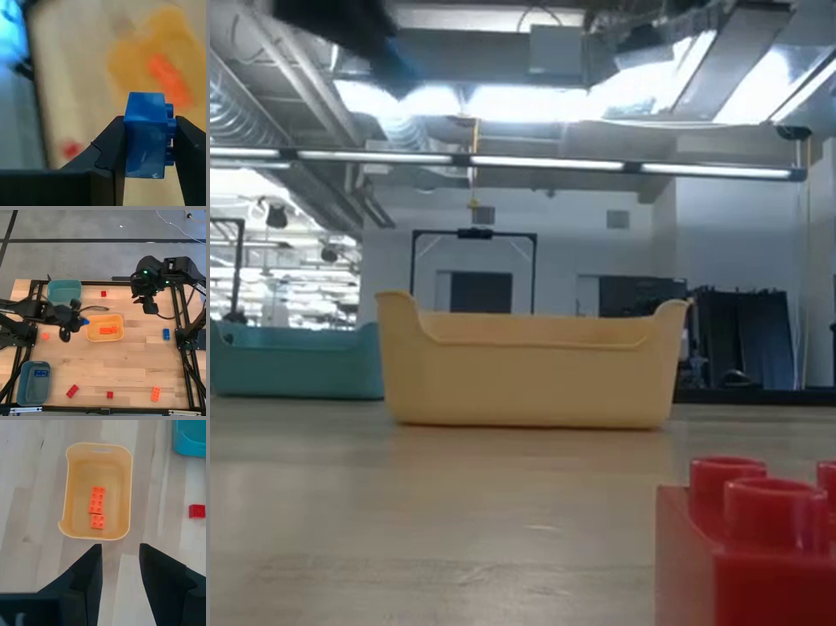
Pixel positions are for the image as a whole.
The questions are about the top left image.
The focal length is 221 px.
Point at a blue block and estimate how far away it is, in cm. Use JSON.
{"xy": [147, 134], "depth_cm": 9.5}
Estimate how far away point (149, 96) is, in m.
0.12
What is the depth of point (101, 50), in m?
0.49
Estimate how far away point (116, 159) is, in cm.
6.6
